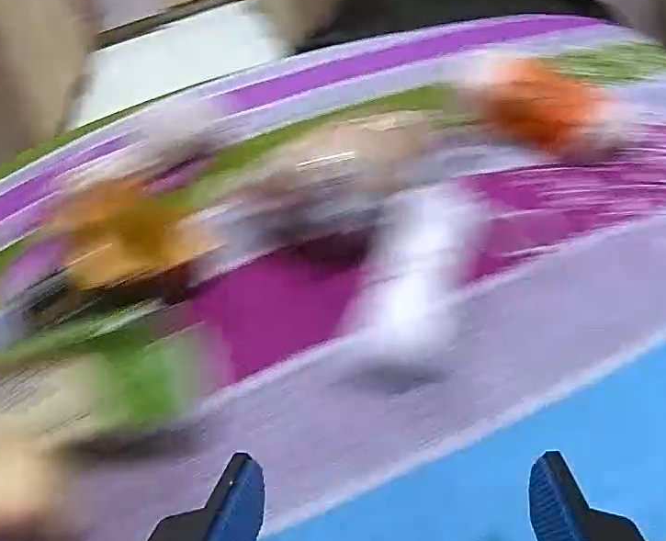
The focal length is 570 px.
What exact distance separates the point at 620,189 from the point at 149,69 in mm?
2280

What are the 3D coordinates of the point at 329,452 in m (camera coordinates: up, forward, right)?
(-0.055, 0.166, -0.002)

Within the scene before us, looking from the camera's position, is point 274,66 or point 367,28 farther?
point 367,28

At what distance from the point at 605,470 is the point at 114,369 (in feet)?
0.514

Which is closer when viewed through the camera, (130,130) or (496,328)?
(496,328)

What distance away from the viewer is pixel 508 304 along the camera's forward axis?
0.644 feet

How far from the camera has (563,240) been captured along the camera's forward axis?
216mm

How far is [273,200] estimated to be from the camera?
0.244 metres

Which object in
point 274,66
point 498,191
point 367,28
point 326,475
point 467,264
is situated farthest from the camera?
point 367,28

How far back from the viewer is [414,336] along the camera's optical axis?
0.601ft

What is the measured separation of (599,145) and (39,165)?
0.375m

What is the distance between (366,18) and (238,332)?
115.9 centimetres

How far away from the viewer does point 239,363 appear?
20.0 centimetres

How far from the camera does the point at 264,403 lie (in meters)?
0.185

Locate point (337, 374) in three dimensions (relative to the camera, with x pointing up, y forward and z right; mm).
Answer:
(-35, 188, 1)

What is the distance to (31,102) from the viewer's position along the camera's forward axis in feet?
4.850

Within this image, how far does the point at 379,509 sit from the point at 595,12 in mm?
1272

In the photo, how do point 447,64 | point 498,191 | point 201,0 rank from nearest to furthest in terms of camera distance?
1. point 498,191
2. point 447,64
3. point 201,0

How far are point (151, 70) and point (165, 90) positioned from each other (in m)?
0.318

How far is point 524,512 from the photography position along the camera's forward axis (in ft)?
0.458

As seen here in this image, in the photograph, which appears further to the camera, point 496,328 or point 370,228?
point 370,228

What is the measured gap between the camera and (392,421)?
0.170m

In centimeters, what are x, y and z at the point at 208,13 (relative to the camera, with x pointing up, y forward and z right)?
(133.0, 266.5, -66.4)
